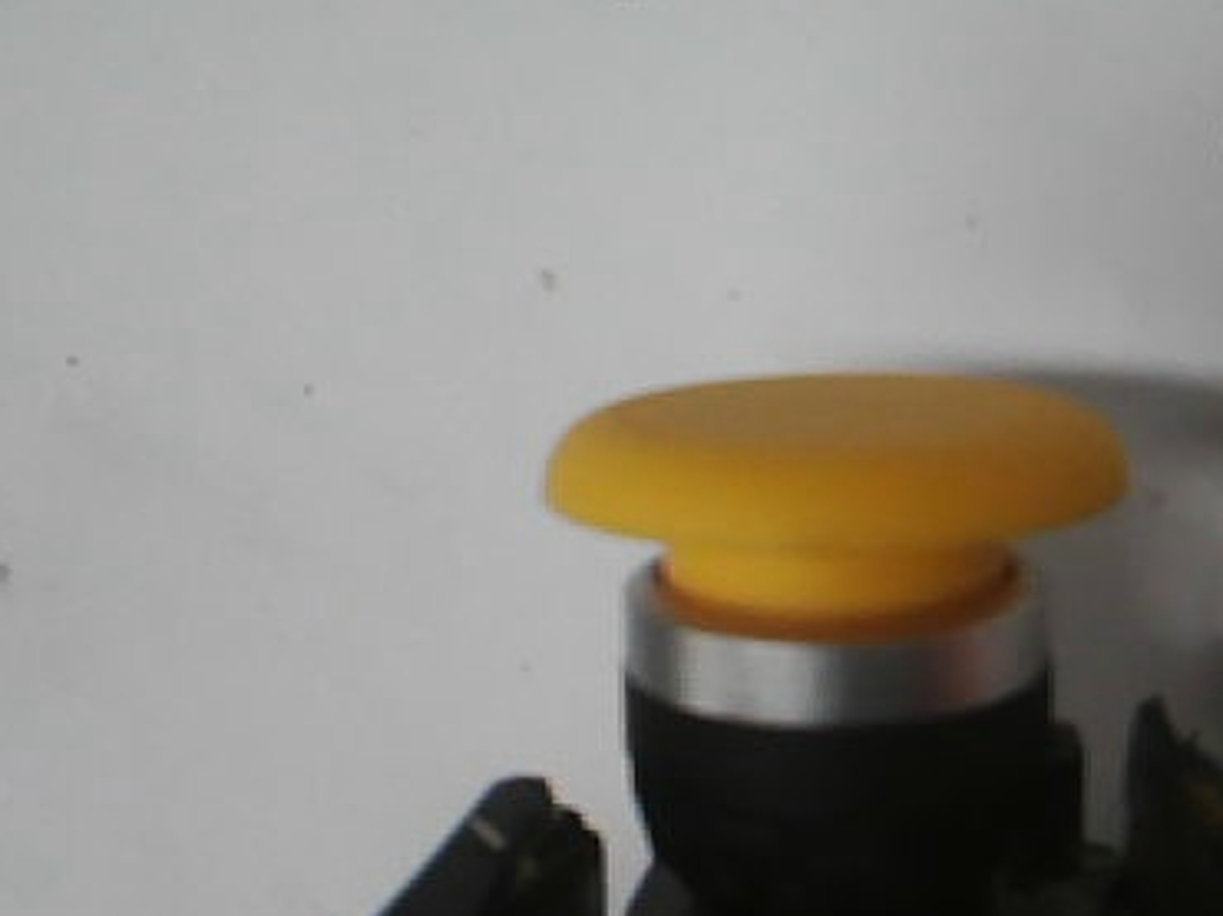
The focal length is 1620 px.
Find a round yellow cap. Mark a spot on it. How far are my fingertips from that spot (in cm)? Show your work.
Where the fingertips would meet: at (864, 894), depth ~ 11.7 cm
Round yellow cap: at (821, 504), depth ~ 9.8 cm
Ahead = object depth - fingertip depth = 9.8 - 11.7 = -1.9 cm
Right of the fingertips ~ -0.3 cm
Down from the fingertips ~ -2.9 cm
Distance = sqrt(ahead**2 + right**2 + down**2) = sqrt((-1.9)**2 + (-0.3)**2 + (-2.9)**2) = 3.5 cm
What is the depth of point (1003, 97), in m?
0.144
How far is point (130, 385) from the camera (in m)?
0.190
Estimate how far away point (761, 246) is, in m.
0.155
